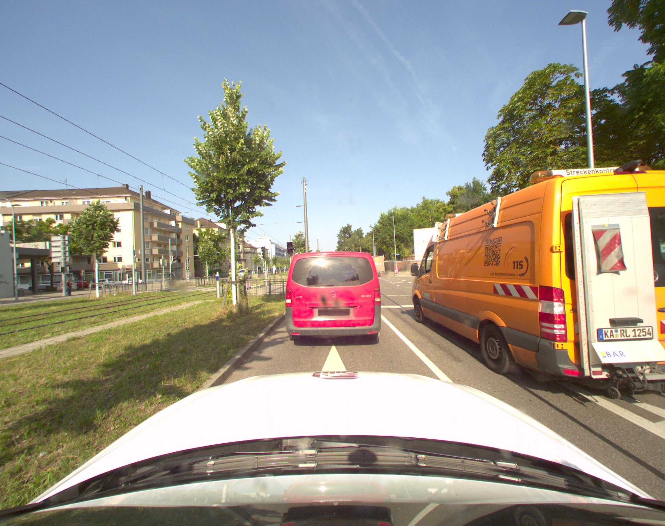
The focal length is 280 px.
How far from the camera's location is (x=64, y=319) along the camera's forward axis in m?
9.62

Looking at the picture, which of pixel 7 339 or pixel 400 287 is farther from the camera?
pixel 400 287

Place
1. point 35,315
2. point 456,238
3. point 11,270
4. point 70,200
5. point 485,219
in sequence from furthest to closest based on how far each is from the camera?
point 70,200, point 11,270, point 35,315, point 456,238, point 485,219

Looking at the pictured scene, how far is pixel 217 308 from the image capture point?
1045 centimetres

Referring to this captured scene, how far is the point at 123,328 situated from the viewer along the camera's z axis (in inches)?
288

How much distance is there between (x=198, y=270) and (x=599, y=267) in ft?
283

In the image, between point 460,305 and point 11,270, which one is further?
point 11,270

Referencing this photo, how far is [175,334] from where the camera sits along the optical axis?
6.24 metres

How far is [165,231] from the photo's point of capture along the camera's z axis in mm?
62195

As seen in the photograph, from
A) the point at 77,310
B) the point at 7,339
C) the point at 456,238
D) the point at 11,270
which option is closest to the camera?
the point at 456,238

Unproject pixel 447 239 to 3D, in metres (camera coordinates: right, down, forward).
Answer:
(2.38, -0.48, 5.78)

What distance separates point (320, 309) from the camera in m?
5.18

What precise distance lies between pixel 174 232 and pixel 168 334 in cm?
6890

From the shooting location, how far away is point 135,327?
279 inches

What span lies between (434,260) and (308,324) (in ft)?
10.8

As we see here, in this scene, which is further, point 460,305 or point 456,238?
point 456,238

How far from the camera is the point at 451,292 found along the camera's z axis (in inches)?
212

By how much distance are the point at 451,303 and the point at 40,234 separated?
166 ft

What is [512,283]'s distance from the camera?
141 inches

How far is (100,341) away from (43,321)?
6.22 metres

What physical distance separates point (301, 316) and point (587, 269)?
3985 millimetres

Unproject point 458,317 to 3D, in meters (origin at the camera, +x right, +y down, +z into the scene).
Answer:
(2.27, 0.97, 5.01)

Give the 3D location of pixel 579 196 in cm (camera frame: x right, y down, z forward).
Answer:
(254, -68, 288)
